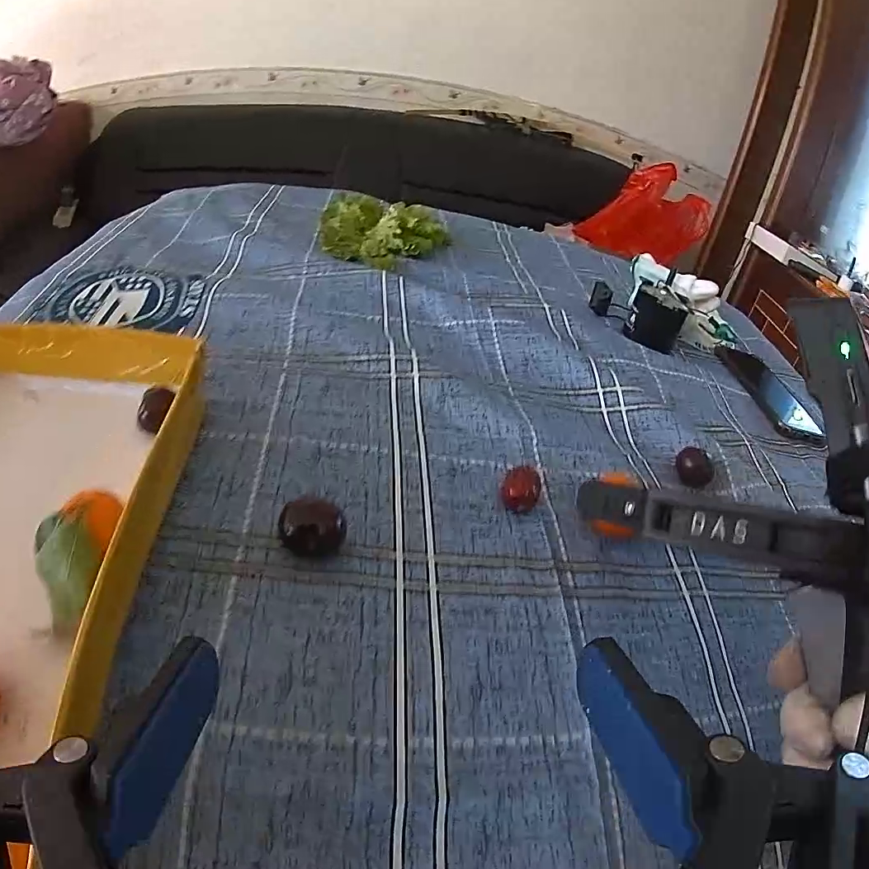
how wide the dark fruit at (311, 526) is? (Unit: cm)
2.9 centimetres.

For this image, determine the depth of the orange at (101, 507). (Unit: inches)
7.0 inches.

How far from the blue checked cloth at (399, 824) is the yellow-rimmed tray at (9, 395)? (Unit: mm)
316 millimetres.

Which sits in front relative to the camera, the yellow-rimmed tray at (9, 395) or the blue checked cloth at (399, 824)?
The blue checked cloth.

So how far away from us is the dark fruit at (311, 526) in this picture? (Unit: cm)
20.8 centimetres.

